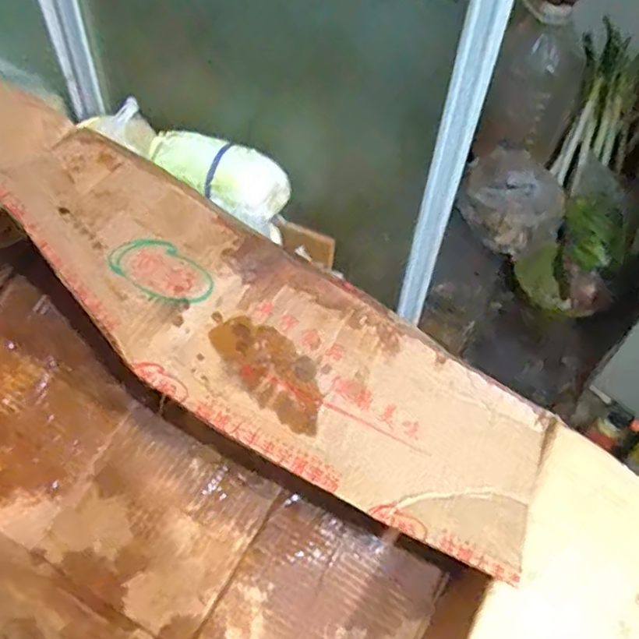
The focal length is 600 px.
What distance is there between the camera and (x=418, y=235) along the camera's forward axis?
121.0 cm

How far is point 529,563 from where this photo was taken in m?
0.47

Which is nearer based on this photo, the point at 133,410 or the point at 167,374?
the point at 167,374

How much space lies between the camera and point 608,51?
69.83 inches

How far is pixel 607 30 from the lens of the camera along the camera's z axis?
1.75 metres

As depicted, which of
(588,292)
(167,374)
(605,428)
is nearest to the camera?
(167,374)

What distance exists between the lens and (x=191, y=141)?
124.6 centimetres

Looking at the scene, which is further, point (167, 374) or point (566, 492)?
point (566, 492)

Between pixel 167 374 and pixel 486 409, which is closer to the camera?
pixel 167 374

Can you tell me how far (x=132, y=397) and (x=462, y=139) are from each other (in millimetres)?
751

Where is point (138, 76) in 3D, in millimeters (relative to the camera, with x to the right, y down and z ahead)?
(-384, -515, 1268)

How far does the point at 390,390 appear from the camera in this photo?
49.1cm

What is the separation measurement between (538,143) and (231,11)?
1096 millimetres

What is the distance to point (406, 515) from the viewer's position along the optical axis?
17.26 inches

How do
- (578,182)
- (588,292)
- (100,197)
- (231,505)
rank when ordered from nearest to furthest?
1. (100,197)
2. (231,505)
3. (588,292)
4. (578,182)

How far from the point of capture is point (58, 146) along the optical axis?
0.48m

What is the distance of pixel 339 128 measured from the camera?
1474mm

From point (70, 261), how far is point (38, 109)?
0.560 feet

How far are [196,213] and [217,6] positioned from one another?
84.6cm

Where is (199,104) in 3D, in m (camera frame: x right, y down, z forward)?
(-0.269, -0.481, 1.335)

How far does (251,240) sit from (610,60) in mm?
1730

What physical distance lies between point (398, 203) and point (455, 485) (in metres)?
1.26

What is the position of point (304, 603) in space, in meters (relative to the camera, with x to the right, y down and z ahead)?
(-0.013, 0.240, 0.505)
